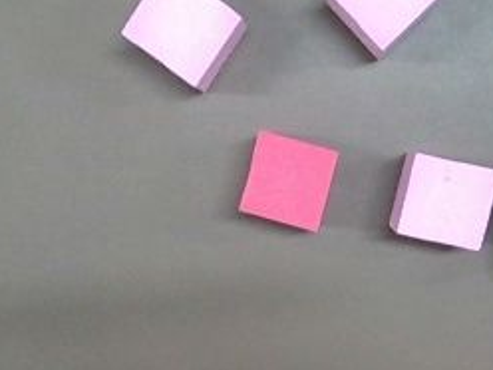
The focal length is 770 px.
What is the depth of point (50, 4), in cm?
58.5
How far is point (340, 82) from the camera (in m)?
0.60
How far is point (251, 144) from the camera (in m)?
0.61
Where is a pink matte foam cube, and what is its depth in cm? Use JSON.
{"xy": [181, 24], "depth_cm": 53.2}
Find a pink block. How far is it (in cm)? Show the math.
Position in the image: (293, 172)
Edge pixels: (277, 222), (299, 142)
Apparent size = √((299 − 277)² + (222 − 142)²) = 83 px
Real size ≈ 6.0 cm
Depth = focal length × real size / apparent size = 770 × 6.0 / 83 = 55.7 cm
